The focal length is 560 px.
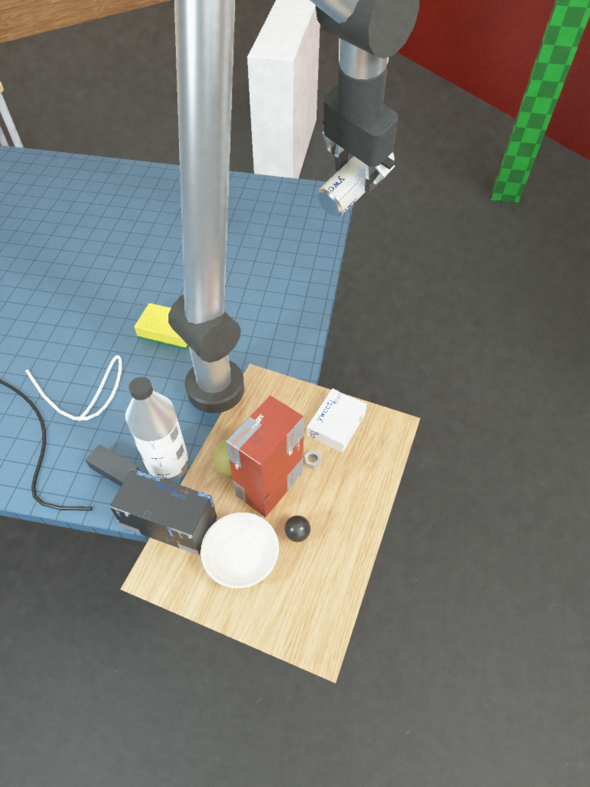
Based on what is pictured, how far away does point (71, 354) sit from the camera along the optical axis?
3.526ft

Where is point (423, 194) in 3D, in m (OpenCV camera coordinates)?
(0.546, -0.846, 2.385)

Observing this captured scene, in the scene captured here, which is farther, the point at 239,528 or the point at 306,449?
the point at 306,449

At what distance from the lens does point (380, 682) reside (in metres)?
1.289

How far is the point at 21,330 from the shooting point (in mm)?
1110

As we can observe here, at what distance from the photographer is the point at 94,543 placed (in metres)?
1.477

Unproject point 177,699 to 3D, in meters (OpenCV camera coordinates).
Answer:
(-0.264, 0.689, 1.265)

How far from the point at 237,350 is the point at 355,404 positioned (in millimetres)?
262

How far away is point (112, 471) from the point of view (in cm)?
89.7

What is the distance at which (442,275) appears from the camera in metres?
2.089

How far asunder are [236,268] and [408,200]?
1.397 m

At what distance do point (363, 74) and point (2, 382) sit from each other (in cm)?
79.7

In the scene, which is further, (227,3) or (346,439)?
(346,439)

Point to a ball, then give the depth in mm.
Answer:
(297, 529), 831 mm

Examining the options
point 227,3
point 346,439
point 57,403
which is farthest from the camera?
point 57,403

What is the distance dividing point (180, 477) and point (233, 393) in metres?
0.171

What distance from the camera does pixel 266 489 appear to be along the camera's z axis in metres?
0.817

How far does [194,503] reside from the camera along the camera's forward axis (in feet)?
2.658
